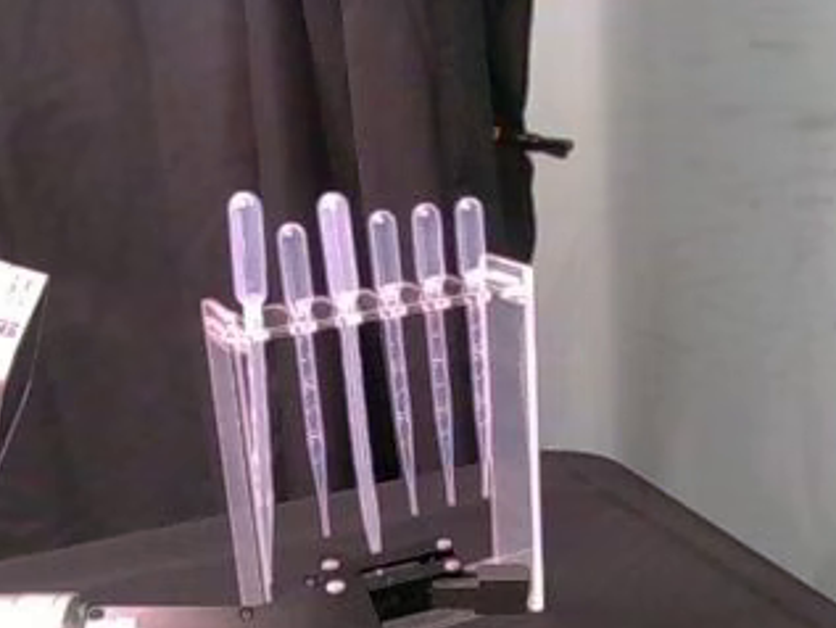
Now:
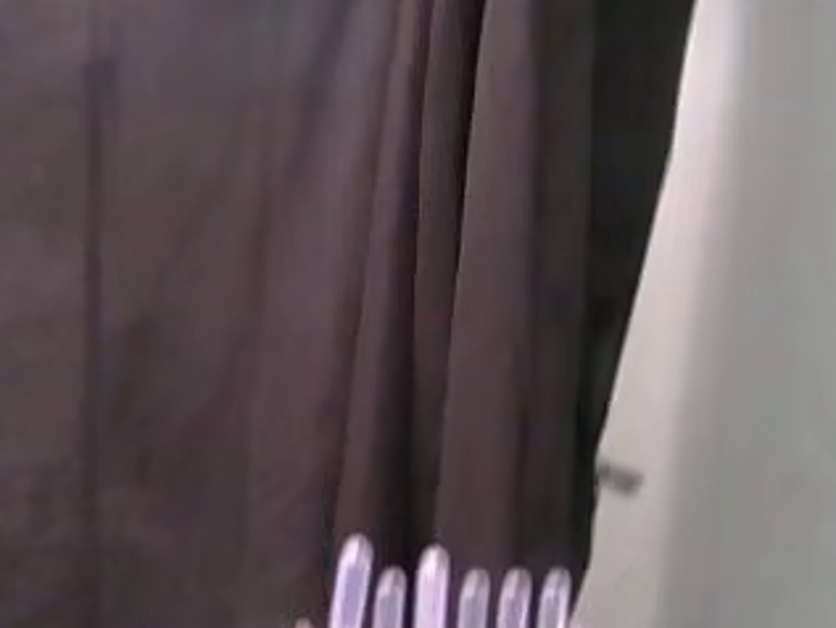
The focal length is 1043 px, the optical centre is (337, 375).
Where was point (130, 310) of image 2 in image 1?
[7, 76]
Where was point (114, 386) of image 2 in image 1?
[11, 161]
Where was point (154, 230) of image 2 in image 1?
out of view
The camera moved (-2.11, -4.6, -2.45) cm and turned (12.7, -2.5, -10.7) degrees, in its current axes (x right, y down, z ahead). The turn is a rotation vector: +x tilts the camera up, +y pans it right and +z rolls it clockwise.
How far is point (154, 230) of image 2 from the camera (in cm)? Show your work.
Match in image 1: out of view, so can't triangulate
Depth by eye ≈ 113.5 cm
